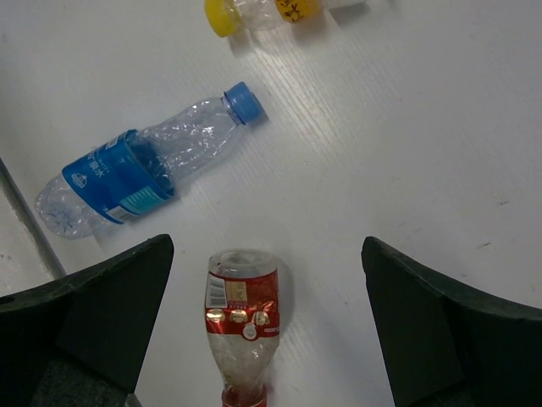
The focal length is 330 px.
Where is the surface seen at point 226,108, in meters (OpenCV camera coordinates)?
(-0.044, -0.078, 0.282)

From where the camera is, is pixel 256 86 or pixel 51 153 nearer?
pixel 256 86

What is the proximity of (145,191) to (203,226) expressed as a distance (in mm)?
62

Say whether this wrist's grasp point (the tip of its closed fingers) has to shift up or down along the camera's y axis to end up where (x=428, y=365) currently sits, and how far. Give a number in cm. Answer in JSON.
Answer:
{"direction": "down", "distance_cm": 2.3}

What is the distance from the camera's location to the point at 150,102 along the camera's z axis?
32.5 centimetres

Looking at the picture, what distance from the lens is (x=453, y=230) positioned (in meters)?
0.27

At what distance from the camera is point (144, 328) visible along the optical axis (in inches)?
4.78

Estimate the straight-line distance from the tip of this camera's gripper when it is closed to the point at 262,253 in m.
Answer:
0.16

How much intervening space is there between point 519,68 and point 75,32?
41.1cm

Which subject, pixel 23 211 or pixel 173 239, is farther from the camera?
pixel 23 211

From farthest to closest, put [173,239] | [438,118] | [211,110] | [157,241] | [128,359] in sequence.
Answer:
[173,239], [211,110], [438,118], [157,241], [128,359]

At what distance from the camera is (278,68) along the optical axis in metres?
0.29

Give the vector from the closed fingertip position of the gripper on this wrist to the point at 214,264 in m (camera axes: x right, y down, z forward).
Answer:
(-0.046, 0.032, 0.120)

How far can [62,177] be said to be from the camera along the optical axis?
29.8 cm

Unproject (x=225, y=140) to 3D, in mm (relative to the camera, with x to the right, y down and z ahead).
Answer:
(-49, -56, 305)

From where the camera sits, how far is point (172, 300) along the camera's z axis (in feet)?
1.09

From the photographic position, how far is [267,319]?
0.27 metres

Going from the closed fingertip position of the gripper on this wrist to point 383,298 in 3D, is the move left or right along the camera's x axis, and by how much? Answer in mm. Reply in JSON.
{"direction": "right", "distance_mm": 44}

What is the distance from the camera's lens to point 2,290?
0.37 metres

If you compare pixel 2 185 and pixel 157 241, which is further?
pixel 2 185

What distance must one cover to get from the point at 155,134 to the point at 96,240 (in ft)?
0.47

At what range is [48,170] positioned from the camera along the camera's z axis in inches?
14.10

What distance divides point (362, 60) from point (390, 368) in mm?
244

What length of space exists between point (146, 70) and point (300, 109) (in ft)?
0.53

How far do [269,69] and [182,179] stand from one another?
0.13 meters

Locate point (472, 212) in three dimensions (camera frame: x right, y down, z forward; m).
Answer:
(0.157, 0.009, 0.266)

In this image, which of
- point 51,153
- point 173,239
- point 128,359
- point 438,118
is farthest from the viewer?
point 51,153
